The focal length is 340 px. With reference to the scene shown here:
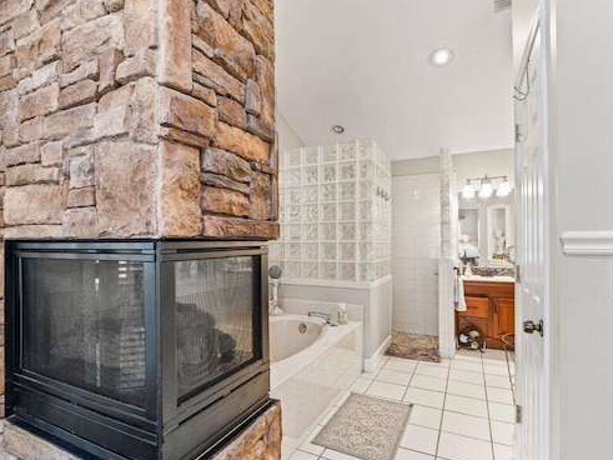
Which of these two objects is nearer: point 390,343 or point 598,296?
point 598,296

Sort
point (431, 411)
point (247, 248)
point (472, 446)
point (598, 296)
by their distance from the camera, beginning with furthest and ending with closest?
point (431, 411) → point (472, 446) → point (247, 248) → point (598, 296)

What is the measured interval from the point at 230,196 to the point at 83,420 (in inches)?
34.4

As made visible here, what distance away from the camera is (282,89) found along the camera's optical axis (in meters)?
3.53

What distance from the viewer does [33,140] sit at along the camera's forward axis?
1.24 metres

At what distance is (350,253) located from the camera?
3394mm

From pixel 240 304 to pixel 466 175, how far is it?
159 inches

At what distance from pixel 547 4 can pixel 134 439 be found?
1907mm

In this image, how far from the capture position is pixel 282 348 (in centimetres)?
326

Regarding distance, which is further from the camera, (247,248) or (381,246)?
(381,246)

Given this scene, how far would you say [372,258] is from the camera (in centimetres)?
339

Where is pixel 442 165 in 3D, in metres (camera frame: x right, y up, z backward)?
(1.54, 0.72, -3.89)

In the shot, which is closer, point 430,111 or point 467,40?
point 467,40

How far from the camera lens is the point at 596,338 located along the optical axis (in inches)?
38.9

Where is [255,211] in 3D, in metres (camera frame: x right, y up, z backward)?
(-0.19, 0.07, -1.30)

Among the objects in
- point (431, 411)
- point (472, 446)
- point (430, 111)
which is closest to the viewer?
point (472, 446)

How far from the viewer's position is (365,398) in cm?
272

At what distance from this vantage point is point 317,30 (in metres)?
2.81

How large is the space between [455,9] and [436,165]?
78.2 inches

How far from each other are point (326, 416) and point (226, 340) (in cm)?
161

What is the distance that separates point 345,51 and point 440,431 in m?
3.01

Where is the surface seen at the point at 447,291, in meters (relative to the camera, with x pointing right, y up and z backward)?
(1.50, -0.66, -3.61)

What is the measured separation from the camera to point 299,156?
3679 millimetres
